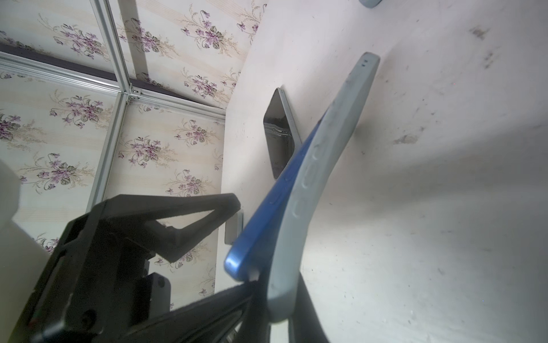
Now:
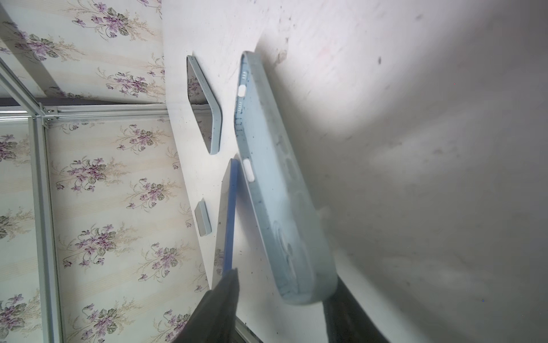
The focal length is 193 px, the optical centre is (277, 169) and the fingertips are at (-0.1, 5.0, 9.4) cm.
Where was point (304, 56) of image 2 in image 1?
[443, 152]
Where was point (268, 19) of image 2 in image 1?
[401, 101]
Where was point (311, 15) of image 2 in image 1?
[465, 122]
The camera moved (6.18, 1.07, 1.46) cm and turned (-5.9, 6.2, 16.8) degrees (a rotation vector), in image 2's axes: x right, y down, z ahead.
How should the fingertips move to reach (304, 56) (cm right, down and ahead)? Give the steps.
Match in image 1: (443, 152)
Lens distortion: small
Corrected for the turn = (443, 152) rotated by (5.9, -6.2, -16.8) degrees = (400, 92)
Parallax in x = 400 - 304 = 96 px
Pixels from centre = 400 - 277 = 123 px
Depth = (focal length × move right - pixels from centre × move ahead) / parallax = (193 × 6.18 - 123 × 1.46) / 96 = (1192.74 - 179.58) / 96 = 1013.16 / 96 = 10.6 cm
Right of the camera ≈ 1.5 cm
Down from the camera ≈ -5.9 cm
From the fingertips = (right, down, depth) - fingertips = (1.5, -5.9, 10.6) - (-0.1, 5.0, 9.4) = (1.6, -10.9, 1.2) cm
Between the fingers? no
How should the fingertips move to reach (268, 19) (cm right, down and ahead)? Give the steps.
Match in image 1: (401, 101)
Lens distortion: small
Corrected for the turn = (401, 101) rotated by (5.9, -6.2, -16.8) degrees = (352, 52)
Parallax in x = 352 - 268 = 84 px
Pixels from centre = 352 - 277 = 75 px
Depth = (focal length × move right - pixels from centre × move ahead) / parallax = (193 × 6.18 - 75 × 1.46) / 84 = (1192.74 - 109.5) / 84 = 1083.24 / 84 = 12.9 cm
Right of the camera ≈ -0.6 cm
Down from the camera ≈ -9.4 cm
From the fingertips = (right, down, depth) - fingertips = (-0.6, -9.4, 12.9) - (-0.1, 5.0, 9.4) = (-0.5, -14.4, 3.5) cm
Between the fingers? no
